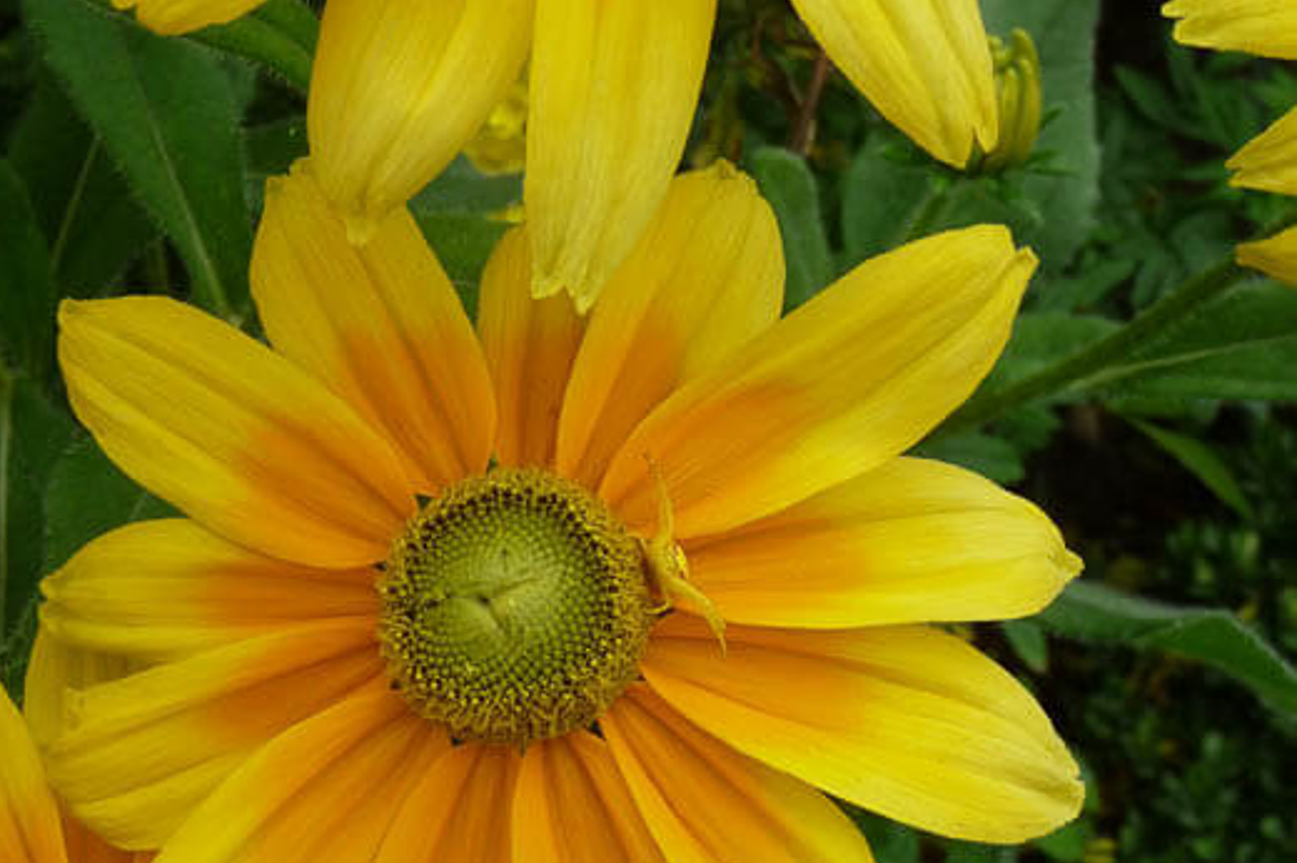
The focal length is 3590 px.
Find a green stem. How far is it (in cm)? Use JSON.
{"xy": [1098, 350], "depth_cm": 39.1}
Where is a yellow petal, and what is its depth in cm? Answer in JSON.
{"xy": [617, 6], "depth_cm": 30.2}
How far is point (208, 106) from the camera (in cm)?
41.6
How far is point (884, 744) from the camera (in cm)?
32.2
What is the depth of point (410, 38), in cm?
30.2
